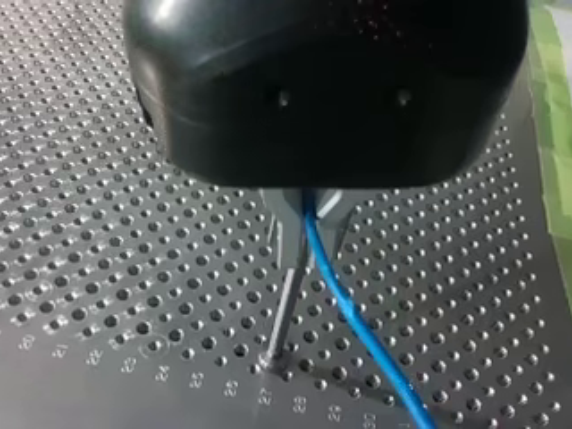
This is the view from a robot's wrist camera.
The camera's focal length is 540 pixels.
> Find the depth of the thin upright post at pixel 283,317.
0.284 m
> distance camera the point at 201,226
0.389 m
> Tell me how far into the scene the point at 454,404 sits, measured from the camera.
0.319 m
